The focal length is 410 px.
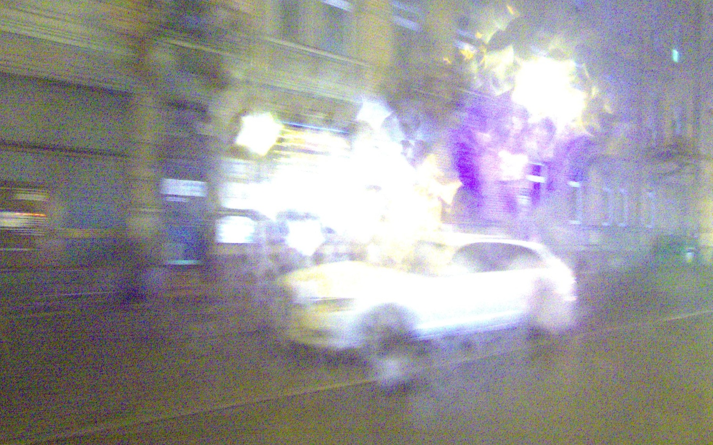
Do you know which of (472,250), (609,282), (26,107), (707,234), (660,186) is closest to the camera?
(472,250)

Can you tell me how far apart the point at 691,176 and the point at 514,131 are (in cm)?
1309

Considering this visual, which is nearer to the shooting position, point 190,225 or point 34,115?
point 34,115

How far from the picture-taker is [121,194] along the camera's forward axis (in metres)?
7.65

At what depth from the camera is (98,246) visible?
7444 millimetres

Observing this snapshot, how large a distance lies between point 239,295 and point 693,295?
1093 cm

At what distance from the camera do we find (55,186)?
7.09m

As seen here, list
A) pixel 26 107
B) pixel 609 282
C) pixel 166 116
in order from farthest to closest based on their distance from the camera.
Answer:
pixel 609 282, pixel 166 116, pixel 26 107

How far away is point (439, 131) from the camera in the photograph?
11.7m

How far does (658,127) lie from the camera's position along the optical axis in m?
18.8

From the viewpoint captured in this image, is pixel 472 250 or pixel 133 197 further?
pixel 133 197

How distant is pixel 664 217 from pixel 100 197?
73.6ft

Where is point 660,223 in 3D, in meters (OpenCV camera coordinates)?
(13.60, 0.07, 19.13)

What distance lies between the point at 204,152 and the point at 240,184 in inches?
38.0

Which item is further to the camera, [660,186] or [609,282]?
[660,186]

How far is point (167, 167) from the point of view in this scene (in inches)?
321

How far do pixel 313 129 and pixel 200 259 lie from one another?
3880 millimetres

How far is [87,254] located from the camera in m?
7.38

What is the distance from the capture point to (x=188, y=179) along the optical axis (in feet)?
27.5

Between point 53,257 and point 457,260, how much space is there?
6838 mm

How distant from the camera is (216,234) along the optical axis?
8.42 metres

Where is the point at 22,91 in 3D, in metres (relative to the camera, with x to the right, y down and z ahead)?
(-5.67, -2.14, 6.84)

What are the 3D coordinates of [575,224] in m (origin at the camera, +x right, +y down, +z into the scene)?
(7.90, 0.07, 15.32)
